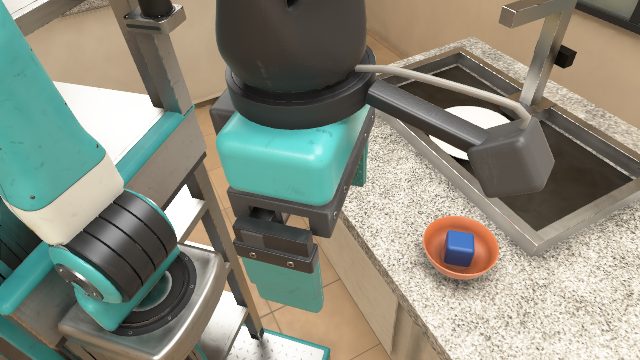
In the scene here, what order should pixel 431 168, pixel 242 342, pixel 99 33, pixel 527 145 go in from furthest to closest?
pixel 99 33 → pixel 242 342 → pixel 431 168 → pixel 527 145

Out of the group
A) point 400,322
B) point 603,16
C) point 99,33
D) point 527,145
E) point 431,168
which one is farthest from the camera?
point 99,33

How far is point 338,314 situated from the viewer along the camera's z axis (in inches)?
67.94

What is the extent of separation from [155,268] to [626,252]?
0.926 meters

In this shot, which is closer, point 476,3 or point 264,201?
point 264,201

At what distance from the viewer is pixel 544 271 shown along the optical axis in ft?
2.811

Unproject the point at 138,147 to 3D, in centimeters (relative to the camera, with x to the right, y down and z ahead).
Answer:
(-28.7, -5.1, 65.7)

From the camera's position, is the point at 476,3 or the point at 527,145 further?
the point at 476,3

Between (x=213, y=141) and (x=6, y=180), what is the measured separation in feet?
7.425

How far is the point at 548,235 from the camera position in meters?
0.865

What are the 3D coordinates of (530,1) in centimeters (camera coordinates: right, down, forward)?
(47.3, -40.1, 93.4)

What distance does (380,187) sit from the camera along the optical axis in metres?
1.054

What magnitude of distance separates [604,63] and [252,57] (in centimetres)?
215.1

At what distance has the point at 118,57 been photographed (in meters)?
2.396

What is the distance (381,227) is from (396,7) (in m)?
2.533

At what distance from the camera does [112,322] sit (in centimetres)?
51.5

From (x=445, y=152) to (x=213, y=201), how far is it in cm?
59.6

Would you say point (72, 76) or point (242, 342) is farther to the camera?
point (72, 76)

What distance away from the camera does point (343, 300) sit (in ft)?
5.804

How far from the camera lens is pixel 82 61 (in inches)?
91.44

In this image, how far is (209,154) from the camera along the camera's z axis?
250.3 cm

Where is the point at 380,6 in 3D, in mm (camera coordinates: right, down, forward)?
(471, -1351, 3232)

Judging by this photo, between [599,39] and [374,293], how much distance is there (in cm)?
149.8
